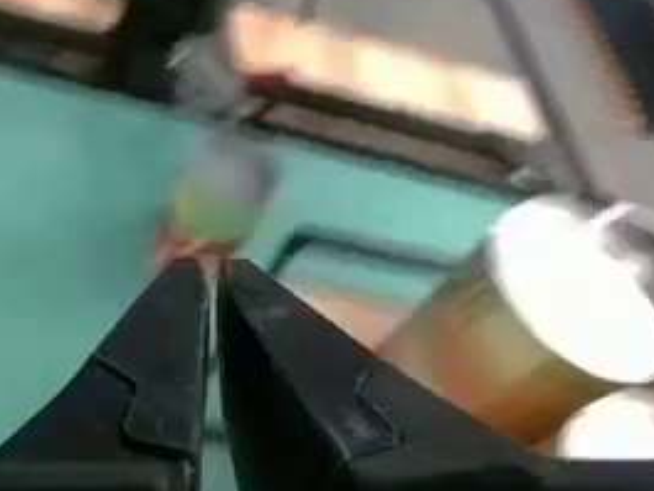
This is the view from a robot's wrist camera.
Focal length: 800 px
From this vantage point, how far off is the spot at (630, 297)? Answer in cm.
about 28.8 cm

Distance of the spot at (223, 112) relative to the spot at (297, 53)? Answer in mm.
about 146 mm

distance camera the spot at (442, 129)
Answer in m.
about 0.738 m

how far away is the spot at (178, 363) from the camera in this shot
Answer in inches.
about 2.9 in

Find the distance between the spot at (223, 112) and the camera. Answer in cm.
about 61.5 cm

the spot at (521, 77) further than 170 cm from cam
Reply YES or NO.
YES

